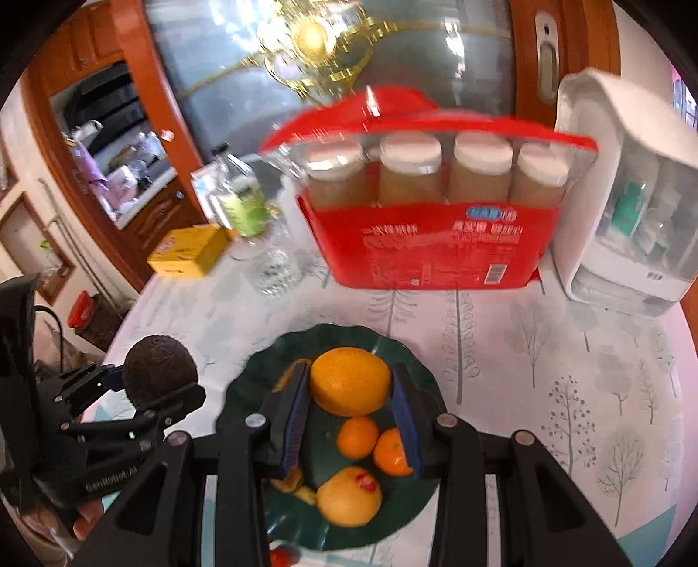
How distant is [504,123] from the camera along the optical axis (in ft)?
0.53

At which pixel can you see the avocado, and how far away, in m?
[159,369], 0.137 m

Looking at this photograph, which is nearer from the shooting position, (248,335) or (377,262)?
(377,262)

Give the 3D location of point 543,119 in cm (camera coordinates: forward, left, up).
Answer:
(25.3, -29.4, 27.5)

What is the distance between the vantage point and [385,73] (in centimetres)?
29.1

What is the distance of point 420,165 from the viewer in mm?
195

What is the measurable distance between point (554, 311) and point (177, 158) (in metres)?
0.75

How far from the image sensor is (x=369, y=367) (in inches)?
4.26

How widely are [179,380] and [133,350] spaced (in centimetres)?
4.1

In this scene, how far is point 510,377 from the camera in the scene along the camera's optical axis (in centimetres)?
24.5

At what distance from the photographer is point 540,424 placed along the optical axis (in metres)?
0.20

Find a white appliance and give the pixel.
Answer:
(628, 196)

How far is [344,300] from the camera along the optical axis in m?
0.35

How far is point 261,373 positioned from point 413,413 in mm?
244

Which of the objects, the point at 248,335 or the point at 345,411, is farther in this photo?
the point at 248,335

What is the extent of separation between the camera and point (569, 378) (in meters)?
0.22

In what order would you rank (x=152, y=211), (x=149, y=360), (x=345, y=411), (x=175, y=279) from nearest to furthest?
(x=345, y=411) < (x=149, y=360) < (x=175, y=279) < (x=152, y=211)

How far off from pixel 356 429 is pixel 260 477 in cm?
15.8

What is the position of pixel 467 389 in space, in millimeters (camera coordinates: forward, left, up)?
(250, -124, -94)

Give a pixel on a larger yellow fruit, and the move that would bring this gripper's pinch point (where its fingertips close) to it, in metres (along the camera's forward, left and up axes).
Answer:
[349, 495], offset (0.038, 0.001, -0.116)

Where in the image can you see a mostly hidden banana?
(288, 480)
